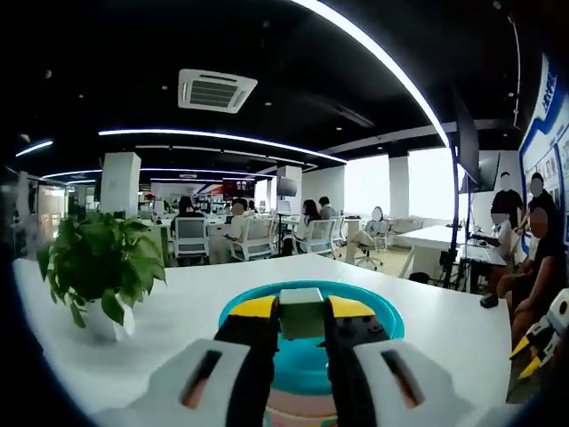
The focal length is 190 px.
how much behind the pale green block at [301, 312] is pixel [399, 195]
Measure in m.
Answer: about 4.25m
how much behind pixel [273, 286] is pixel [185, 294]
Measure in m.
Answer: about 0.28m
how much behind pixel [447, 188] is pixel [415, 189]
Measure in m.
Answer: about 0.69m
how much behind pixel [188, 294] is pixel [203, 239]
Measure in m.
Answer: about 1.79m
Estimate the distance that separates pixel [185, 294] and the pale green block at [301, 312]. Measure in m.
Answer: about 0.62m
